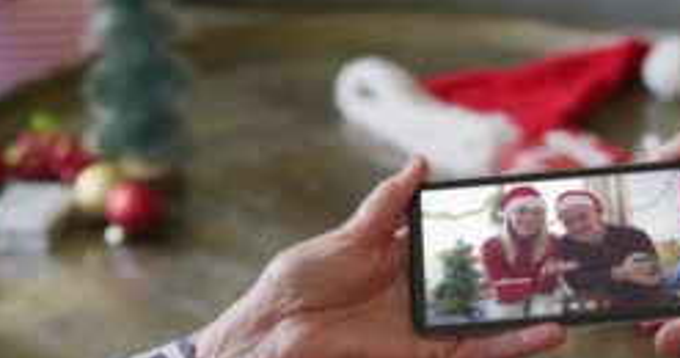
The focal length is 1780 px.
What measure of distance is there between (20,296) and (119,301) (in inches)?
4.0

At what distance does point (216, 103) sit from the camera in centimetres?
225

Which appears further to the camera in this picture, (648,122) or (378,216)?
(648,122)

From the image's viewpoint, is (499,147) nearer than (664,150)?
No

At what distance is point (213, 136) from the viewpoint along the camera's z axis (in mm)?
2158

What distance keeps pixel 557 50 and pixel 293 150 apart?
17.7 inches

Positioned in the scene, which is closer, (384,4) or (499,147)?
(499,147)

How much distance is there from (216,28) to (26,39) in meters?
0.58

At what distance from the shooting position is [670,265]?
1281 mm

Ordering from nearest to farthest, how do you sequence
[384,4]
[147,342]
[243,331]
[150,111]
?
[243,331] → [147,342] → [150,111] → [384,4]

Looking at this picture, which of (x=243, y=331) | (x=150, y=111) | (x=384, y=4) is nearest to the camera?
(x=243, y=331)

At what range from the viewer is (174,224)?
194 cm

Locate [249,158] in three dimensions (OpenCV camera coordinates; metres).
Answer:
(-0.11, -0.02, 2.09)

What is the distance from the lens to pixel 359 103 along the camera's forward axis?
216cm

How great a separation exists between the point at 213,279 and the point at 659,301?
2.10 ft

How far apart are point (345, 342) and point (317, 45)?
122cm

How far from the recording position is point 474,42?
2399 millimetres

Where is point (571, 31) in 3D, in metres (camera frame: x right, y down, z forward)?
(0.31, -0.20, 2.38)

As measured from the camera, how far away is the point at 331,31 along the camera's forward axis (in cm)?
241

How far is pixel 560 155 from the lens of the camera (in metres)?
1.94

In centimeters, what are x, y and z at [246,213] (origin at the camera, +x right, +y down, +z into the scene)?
(-10, 4, 196)

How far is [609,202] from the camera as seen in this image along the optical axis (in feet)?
4.29

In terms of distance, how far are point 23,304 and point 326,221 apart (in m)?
0.34
